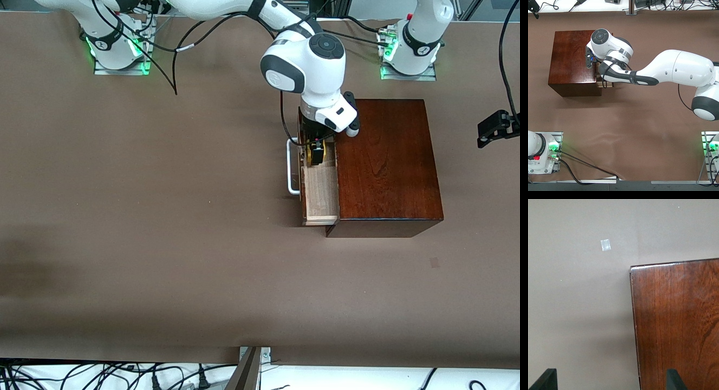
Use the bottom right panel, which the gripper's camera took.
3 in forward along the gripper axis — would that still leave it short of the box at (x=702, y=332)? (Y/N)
Y
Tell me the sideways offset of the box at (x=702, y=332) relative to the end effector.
Looks like 0.16 m right.
